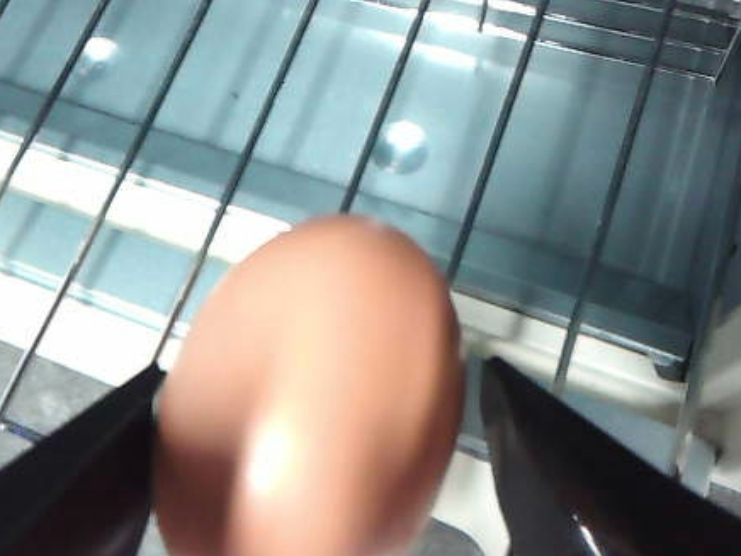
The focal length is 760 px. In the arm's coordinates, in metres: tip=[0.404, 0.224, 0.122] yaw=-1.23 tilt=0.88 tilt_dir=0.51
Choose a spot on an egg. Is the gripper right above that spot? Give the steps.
Egg: at (311, 400)
Spot straight below the gripper: (329, 385)
Gap right in the image ≈ 0.003 m
Gap up in the image ≈ -0.009 m
Image right, in the arm's axes = (cos(yaw), sin(yaw)) = (cos(-1.23), sin(-1.23)) = (0.334, -0.942)
Image up, in the arm's axes = (-sin(yaw), cos(yaw)) = (0.942, 0.334)
Move = gap right × image right + gap up × image up = 0.003 × (0.334, -0.942) + (-0.009) × (0.942, 0.334) = (-0.007, -0.006) m
New position = tip + move = (0.404, 0.224) + (-0.007, -0.006) = (0.397, 0.218) m
Length of the move = √((-0.007)² + (-0.006)²) = 0.009 m
Lined up (within 0.02 m)? 0.009 < 0.02, so yes
